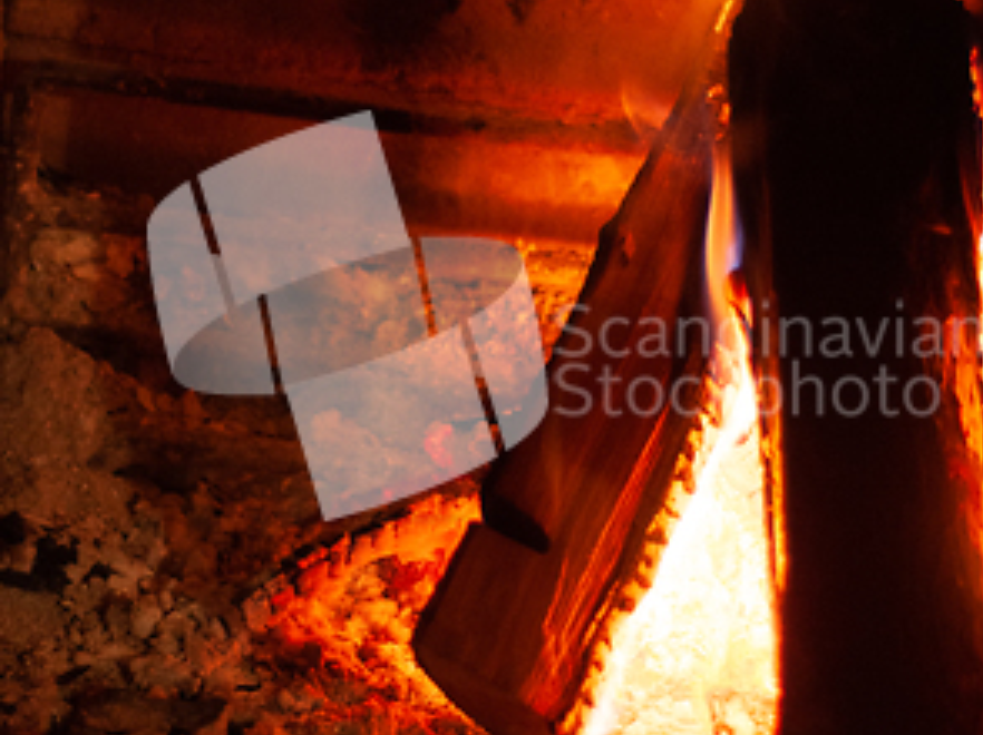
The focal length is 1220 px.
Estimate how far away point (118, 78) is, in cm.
54.3
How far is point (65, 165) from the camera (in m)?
0.545
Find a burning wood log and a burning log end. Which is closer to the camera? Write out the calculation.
Burning wood log: pixel (877, 412), depth ≈ 37.2 cm
Burning log end: pixel (583, 452), depth ≈ 42.8 cm
Comparison: 37.2 < 42.8
Closer to the camera: burning wood log
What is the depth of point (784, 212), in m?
0.395
